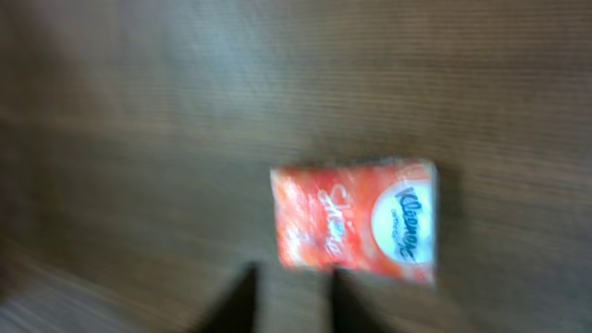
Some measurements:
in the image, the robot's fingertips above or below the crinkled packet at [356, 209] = below
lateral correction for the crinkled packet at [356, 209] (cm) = right: 2.8
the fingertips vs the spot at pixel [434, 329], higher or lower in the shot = higher
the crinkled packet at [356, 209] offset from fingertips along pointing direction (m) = 0.043
